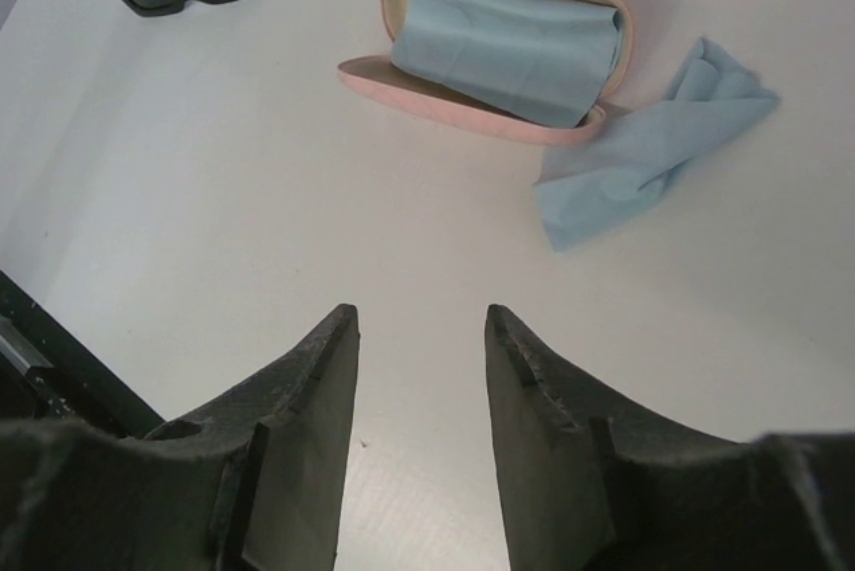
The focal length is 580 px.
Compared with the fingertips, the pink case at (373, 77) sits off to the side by 2.8 centimetres to the left.
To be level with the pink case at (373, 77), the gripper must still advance 20.8 centimetres.
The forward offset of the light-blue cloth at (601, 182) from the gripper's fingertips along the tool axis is 12.9 centimetres.
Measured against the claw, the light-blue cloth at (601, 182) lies right.
